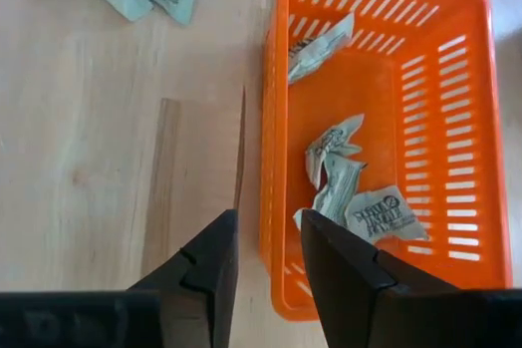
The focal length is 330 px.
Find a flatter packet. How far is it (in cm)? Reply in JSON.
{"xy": [380, 214], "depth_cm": 17.4}
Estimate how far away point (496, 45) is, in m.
0.24
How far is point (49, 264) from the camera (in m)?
0.14
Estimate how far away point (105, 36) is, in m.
0.16
